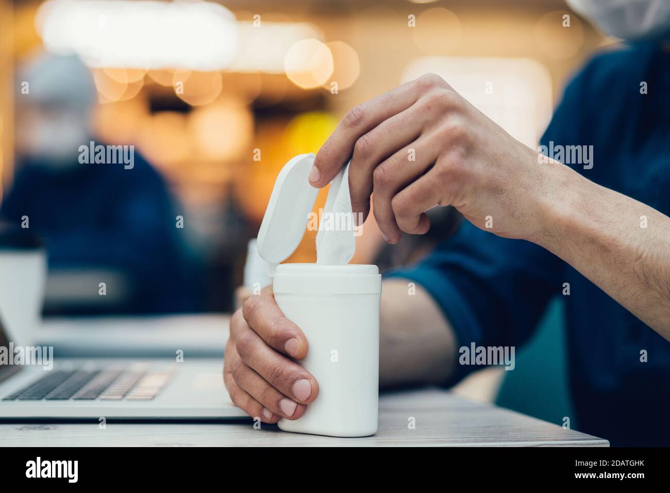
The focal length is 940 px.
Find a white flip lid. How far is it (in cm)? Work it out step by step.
Position in the image: (287, 212)
Opposite edges: (269, 274), (305, 154)
Size in the image = √((305 - 269)² + (274 - 154)²) = 125 px
Actual size ≈ 7.5 cm
Depth = focal length · actual size / size in the image = 940 · 7.5 / 125 = 56.4 cm
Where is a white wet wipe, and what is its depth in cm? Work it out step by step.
Position in the image: (336, 224)
Opposite edges: (332, 264), (350, 161)
Size in the image = √((350 - 332)² + (264 - 161)²) = 105 px
Actual size ≈ 6.2 cm
Depth = focal length · actual size / size in the image = 940 · 6.2 / 105 = 55.5 cm
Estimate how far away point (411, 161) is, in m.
0.56
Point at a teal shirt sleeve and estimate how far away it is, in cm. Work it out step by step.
Position in the image: (488, 288)
Opposite edges: (386, 274), (558, 292)
Size in the image = √((558 - 386)² + (292 - 274)²) = 173 px
Actual size ≈ 15.3 cm
Depth = focal length · actual size / size in the image = 940 · 15.3 / 173 = 83.1 cm
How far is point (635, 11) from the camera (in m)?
0.75
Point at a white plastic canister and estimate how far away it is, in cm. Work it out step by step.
Position in the image: (324, 313)
Opposite edges: (284, 166), (358, 436)
Size in the image = √((358 - 284)² + (436 - 166)²) = 280 px
Actual size ≈ 15.6 cm
Depth = focal length · actual size / size in the image = 940 · 15.6 / 280 = 52.4 cm
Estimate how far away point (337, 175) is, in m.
0.57
